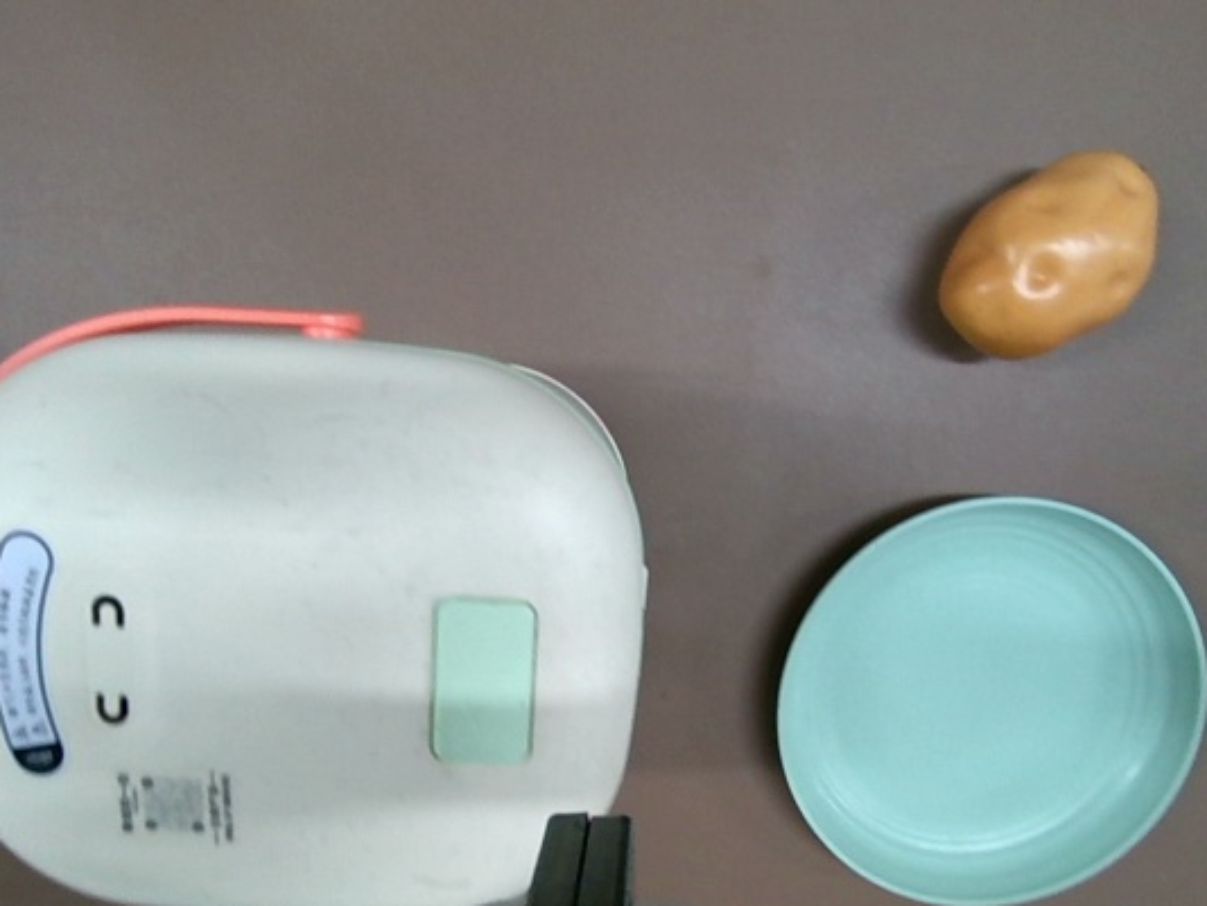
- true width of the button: 2.5 cm
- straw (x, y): not in this picture
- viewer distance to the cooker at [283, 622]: 21.3 cm
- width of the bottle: not in this picture
